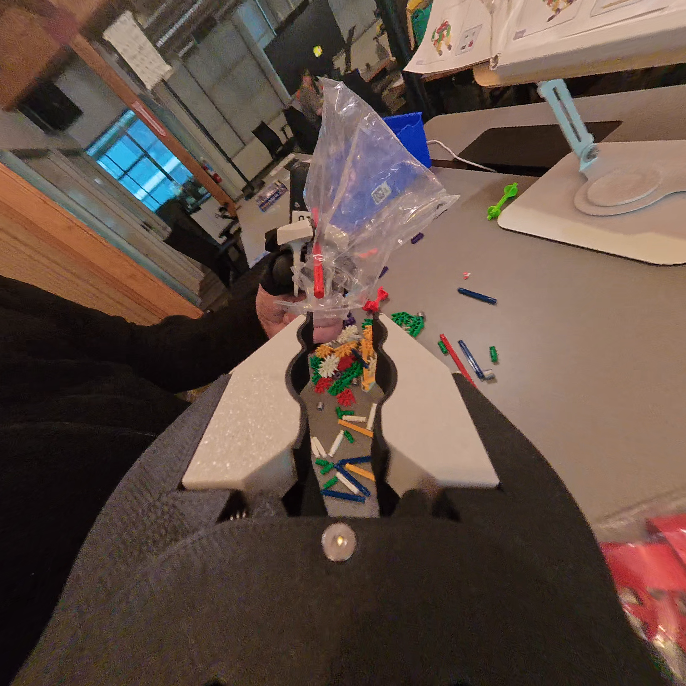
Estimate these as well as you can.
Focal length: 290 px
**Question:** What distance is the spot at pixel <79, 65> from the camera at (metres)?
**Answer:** Approximately 4.280m.

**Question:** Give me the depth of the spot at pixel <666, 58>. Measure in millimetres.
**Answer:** Approximately 199mm.

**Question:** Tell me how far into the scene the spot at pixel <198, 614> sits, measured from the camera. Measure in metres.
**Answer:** Approximately 0.041m.

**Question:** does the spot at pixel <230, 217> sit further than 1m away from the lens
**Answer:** Yes.

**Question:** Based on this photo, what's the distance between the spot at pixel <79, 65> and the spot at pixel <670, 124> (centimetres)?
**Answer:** Approximately 700.5cm.

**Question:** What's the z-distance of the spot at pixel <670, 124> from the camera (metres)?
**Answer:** Approximately 0.351m.

